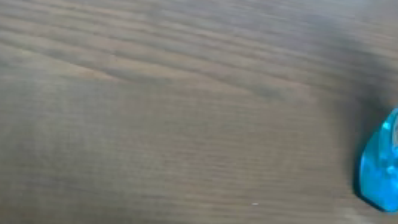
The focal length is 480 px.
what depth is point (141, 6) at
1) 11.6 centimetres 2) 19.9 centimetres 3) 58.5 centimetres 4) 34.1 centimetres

4)

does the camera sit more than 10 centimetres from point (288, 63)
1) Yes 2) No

1)

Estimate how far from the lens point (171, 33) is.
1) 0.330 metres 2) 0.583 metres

1)

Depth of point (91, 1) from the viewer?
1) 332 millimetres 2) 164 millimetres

1)

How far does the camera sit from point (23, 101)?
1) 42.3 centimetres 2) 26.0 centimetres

2)

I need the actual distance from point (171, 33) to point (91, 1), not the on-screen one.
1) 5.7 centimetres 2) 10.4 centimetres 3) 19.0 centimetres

1)

